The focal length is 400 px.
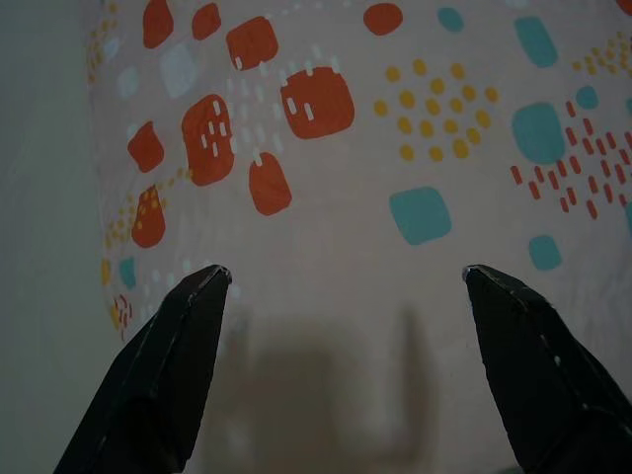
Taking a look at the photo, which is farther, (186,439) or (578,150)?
(578,150)

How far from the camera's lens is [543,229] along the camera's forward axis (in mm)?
193

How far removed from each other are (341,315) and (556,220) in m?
0.12

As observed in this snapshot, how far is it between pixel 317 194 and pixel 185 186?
0.242 feet

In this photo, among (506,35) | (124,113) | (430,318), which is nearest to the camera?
(430,318)

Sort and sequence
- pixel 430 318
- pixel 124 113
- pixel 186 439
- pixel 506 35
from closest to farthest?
pixel 186 439 → pixel 430 318 → pixel 506 35 → pixel 124 113

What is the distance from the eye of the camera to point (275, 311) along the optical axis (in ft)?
0.62

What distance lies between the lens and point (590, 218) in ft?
0.65

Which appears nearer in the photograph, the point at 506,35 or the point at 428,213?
the point at 428,213

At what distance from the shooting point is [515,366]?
8.2cm

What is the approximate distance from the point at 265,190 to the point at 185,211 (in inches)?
1.85

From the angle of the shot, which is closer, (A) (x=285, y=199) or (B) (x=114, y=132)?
(A) (x=285, y=199)

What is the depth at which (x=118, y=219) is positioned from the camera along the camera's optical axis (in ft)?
0.80

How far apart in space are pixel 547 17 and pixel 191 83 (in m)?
0.20

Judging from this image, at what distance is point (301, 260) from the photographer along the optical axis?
190 millimetres

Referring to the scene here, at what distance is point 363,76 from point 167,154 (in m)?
0.11

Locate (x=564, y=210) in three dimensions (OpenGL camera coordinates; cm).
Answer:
(12.0, 1.2, -19.6)

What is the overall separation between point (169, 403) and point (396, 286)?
5.13 inches

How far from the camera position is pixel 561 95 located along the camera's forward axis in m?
0.20

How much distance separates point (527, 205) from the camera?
19.3 centimetres

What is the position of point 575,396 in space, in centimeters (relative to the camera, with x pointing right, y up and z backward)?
(4.1, -2.6, -6.5)

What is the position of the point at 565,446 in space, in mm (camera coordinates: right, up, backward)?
(42, -36, -68)

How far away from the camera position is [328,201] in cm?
19.0
